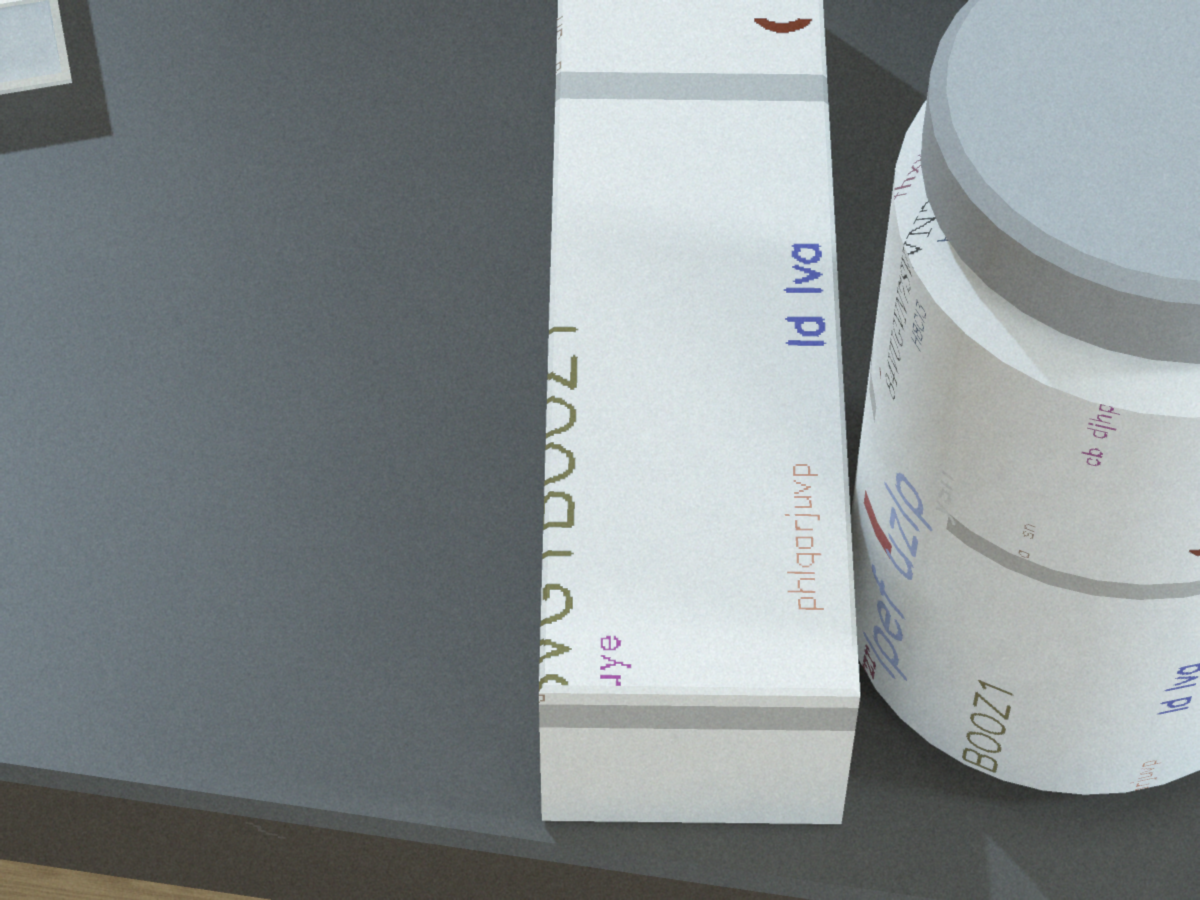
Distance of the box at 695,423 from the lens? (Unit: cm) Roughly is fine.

around 42 centimetres

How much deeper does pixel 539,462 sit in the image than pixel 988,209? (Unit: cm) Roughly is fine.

around 12 centimetres

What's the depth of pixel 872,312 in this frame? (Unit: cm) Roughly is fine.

around 48 centimetres

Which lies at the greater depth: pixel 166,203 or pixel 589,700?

pixel 166,203

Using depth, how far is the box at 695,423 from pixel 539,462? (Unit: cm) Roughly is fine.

around 5 centimetres

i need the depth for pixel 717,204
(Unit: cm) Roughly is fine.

around 45 centimetres

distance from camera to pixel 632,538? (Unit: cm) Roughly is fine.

around 41 centimetres

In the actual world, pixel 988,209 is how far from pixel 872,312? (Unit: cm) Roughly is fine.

around 14 centimetres

